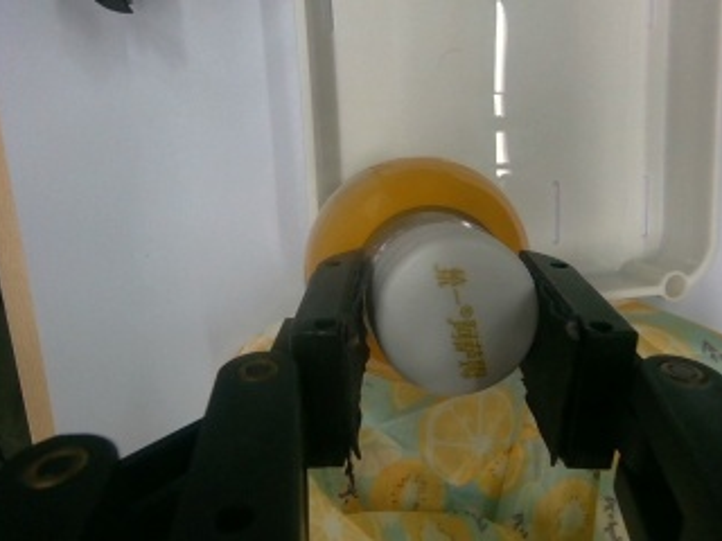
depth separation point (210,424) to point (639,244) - 21 cm.
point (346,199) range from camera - 14 cm.
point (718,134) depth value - 23 cm.
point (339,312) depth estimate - 8 cm.
